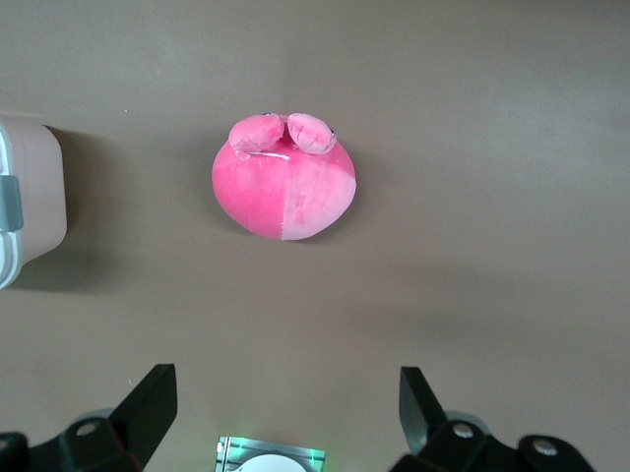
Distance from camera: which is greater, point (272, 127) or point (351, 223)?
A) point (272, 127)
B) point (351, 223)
B) point (351, 223)
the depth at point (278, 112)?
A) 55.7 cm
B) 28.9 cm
A) 55.7 cm
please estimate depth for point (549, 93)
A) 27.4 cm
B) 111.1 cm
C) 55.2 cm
C) 55.2 cm
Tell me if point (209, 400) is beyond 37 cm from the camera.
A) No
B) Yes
B) Yes
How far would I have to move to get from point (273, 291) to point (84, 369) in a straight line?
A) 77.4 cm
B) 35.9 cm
B) 35.9 cm
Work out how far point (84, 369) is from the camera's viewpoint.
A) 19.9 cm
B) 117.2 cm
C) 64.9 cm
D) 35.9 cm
C) 64.9 cm
